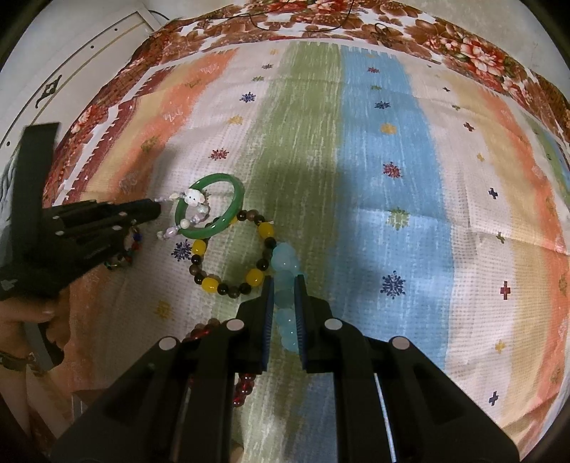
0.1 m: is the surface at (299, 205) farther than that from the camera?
Yes.
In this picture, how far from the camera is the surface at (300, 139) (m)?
Depth: 0.228 m.
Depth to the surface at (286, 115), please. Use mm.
I'd estimate 247 mm.
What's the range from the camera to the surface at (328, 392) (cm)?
Somewhere near 13.0 cm.
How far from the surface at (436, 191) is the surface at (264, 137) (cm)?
About 19.9 cm apart.
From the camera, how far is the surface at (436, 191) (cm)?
Somewhere near 18.3 cm.
